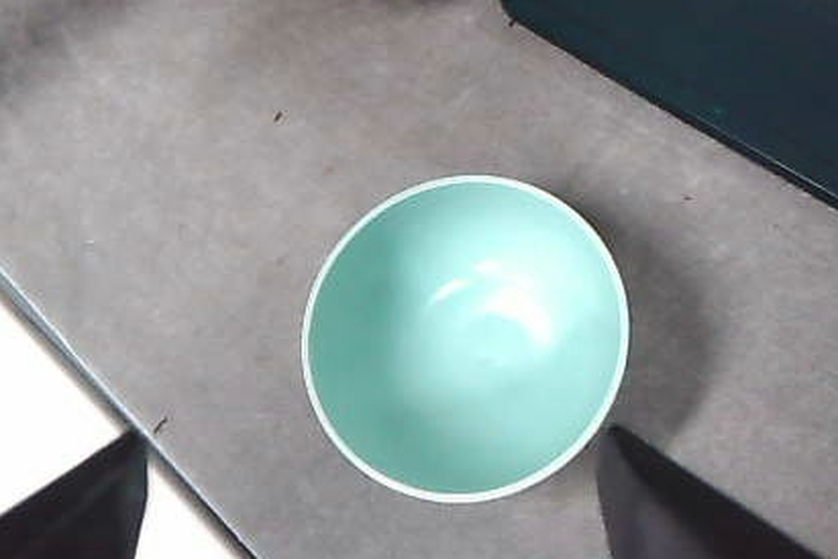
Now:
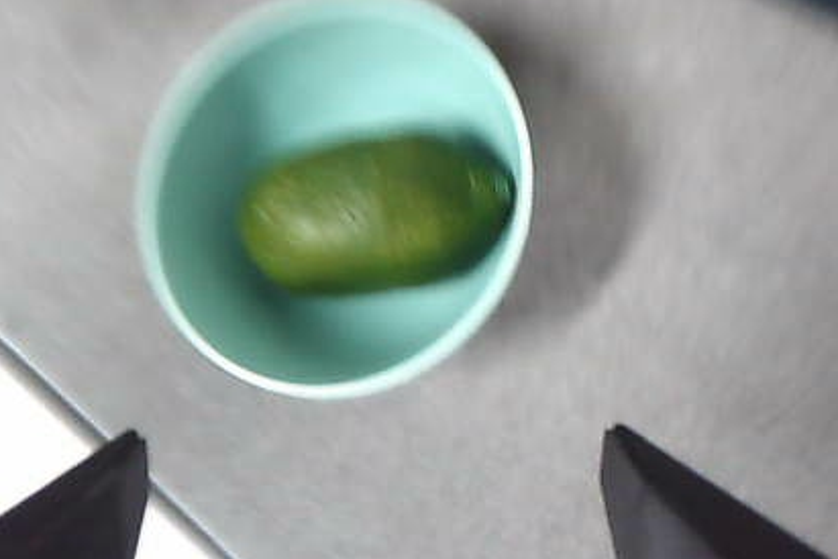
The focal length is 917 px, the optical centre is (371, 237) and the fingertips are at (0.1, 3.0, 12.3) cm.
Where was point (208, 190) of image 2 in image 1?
[351, 323]
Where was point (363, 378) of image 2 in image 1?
[469, 492]
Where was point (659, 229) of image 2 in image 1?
[725, 390]
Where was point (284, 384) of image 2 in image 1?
[399, 484]
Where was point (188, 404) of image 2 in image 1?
[307, 506]
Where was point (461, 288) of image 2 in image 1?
[560, 424]
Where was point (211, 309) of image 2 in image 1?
[348, 419]
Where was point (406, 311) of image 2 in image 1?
[512, 440]
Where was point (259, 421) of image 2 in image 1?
[369, 526]
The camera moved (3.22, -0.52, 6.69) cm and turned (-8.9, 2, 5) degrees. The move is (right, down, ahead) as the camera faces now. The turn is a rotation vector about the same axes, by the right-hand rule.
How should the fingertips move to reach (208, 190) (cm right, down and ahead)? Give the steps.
Match in image 1: (351, 323)
Lens distortion: small
With the camera's turn undone = (351, 323) rotated by (8.9, -2, -5) degrees = (320, 183)
Parallax in x = 320 - 208 = 112 px
Pixels from centre = 320 - 371 = -51 px
Depth = (focal length * move right - pixels from centre * move ahead) / parallax = (917 * 3.22 - (-51) * 6.69) / 112 = (2952.74 - (-341.19)) / 112 = 3293.93 / 112 = 29.4 cm
Right of the camera = (x - centre x) * depth / focal length = (208 - 371) * 29.4 / 917 = -5.2 cm
Down from the camera = (y - centre y) * depth / focal length = (190 - 237) * 29.4 / 917 = -1.5 cm
From the fingertips = (right, down, depth) - fingertips = (-5.2, -1.5, 29.4) - (0.1, 3.0, 12.3) = (-5.3, -4.5, 17.1) cm
If I closed now, would that point be between the fingertips? no
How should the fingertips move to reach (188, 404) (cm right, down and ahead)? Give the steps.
Match in image 1: (307, 506)
Lens distortion: small
With the camera's turn undone = (307, 506) rotated by (8.9, -2, -5) degrees = (294, 363)
Parallax in x = 294 - 188 = 106 px
Pixels from centre = 294 - 371 = -77 px
Depth = (focal length * move right - pixels from centre * move ahead) / parallax = (917 * 3.22 - (-77) * 6.69) / 106 = (2952.74 - (-515.13)) / 106 = 3467.87 / 106 = 32.7 cm
Right of the camera = (x - centre x) * depth / focal length = (188 - 371) * 32.7 / 917 = -6.5 cm
Down from the camera = (y - centre y) * depth / focal length = (404 - 237) * 32.7 / 917 = 6.0 cm
From the fingertips = (right, down, depth) - fingertips = (-6.5, 6.0, 32.7) - (0.1, 3.0, 12.3) = (-6.6, 3.0, 20.4) cm
If I closed now, would that point be between the fingertips? no
